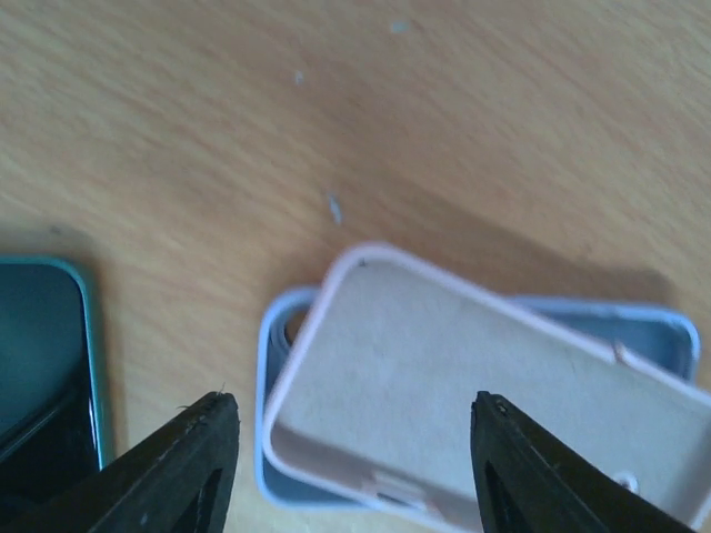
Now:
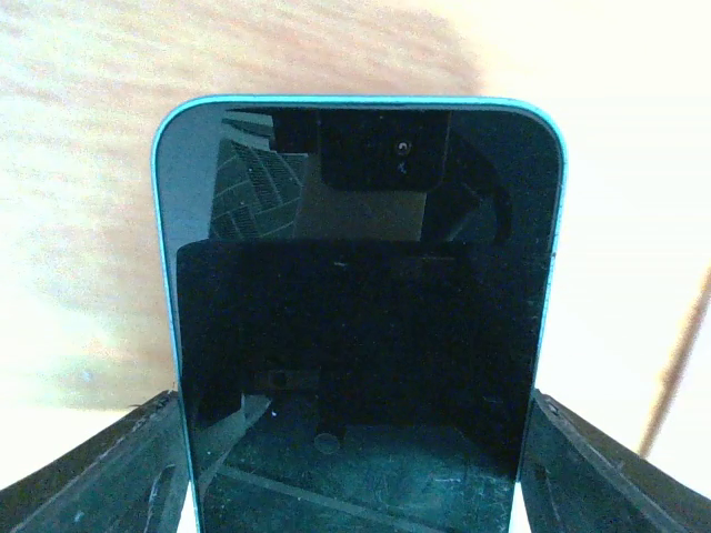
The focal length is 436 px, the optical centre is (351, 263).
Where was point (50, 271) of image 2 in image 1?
out of view
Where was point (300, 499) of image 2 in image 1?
out of view
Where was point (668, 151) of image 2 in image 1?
out of view
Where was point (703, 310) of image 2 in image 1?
out of view
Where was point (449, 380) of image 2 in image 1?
out of view
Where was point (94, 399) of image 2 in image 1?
out of view
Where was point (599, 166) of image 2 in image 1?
out of view
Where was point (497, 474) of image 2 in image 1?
out of view
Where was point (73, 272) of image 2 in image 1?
out of view
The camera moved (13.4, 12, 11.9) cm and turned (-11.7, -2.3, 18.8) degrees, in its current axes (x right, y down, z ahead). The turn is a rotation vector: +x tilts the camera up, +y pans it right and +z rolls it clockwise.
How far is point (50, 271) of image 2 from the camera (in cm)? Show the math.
Same point in image 1: out of view, so can't triangulate
Depth ≈ 8.8 cm
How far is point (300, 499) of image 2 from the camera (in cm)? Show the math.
Same point in image 1: out of view, so can't triangulate
Depth ≈ 9.6 cm
